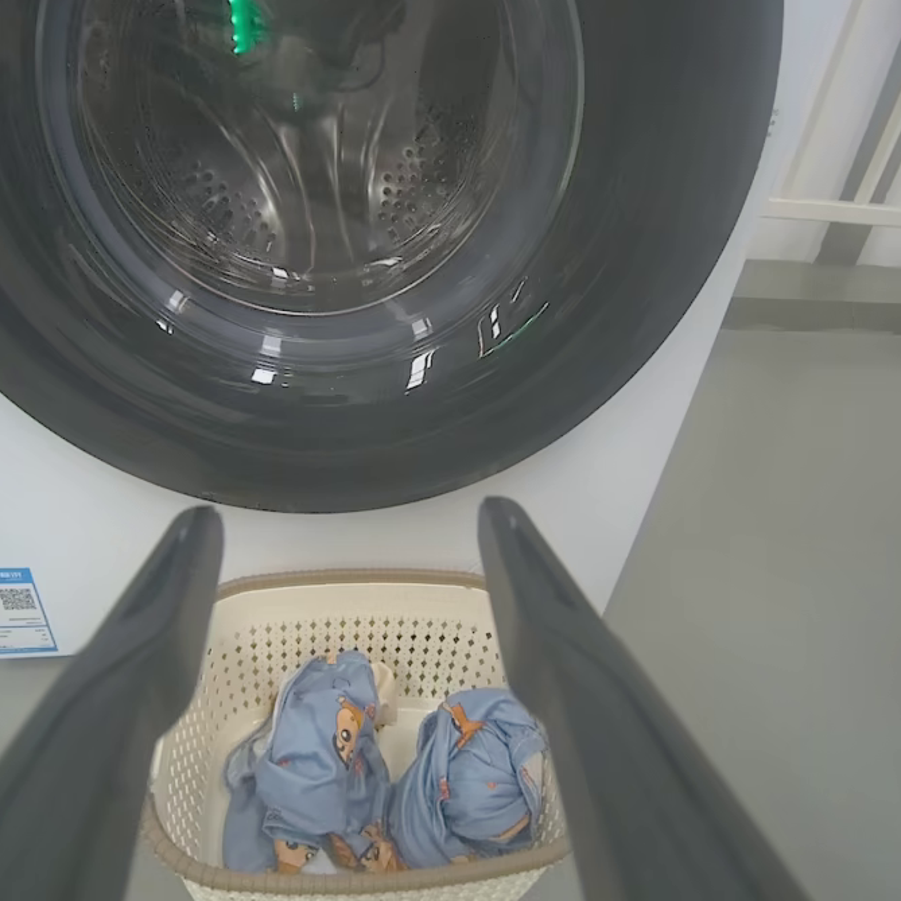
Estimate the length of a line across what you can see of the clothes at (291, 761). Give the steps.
Actual size: about 12.4 cm
Opposite edges: (226, 761), (384, 761)
Apparent size = 384 - 226 = 158 px
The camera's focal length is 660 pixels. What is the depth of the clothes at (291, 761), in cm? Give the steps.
Depth = focal length * actual size / apparent size = 660 * 12.4 / 158 = 51.8 cm
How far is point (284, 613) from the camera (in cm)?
55.4
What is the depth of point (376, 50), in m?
0.388
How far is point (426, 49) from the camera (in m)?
0.387
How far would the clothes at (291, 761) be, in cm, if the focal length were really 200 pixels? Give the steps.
Depth = focal length * actual size / apparent size = 200 * 12.4 / 158 = 15.7 cm
